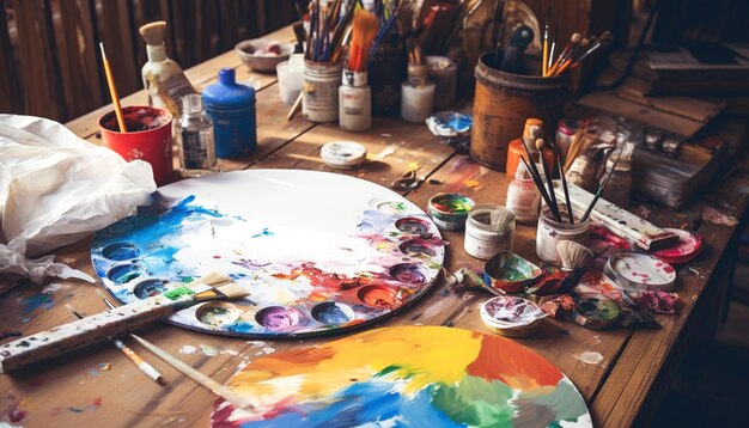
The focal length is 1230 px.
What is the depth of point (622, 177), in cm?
150.5
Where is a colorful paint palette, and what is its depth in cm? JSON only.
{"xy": [275, 251], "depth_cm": 139.0}
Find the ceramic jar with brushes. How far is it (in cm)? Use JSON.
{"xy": [358, 75], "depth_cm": 165.6}
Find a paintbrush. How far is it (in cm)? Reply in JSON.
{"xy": [198, 375], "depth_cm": 121.7}
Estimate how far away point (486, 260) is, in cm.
140.7
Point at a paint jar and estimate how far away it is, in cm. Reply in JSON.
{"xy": [510, 109], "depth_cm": 156.2}
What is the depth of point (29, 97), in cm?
209.3
